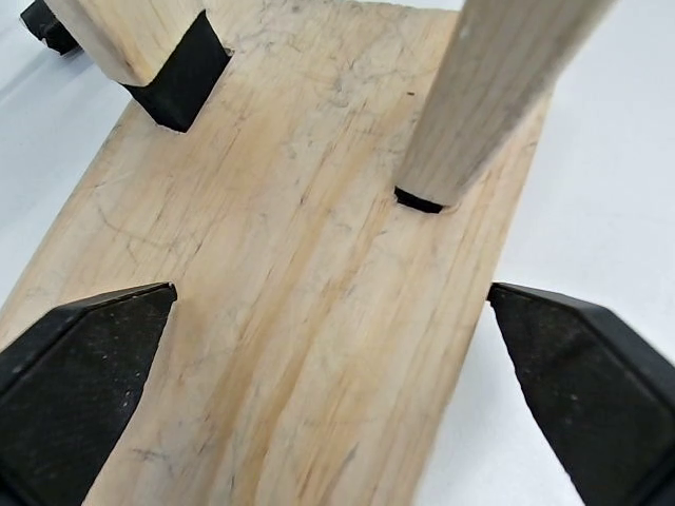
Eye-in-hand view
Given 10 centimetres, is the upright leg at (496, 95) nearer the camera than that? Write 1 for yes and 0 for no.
1
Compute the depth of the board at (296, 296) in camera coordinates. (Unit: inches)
That's 3.8 inches.
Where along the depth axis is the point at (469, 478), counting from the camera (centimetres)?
Close to 9.3 centimetres.
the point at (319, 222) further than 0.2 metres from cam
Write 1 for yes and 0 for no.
0
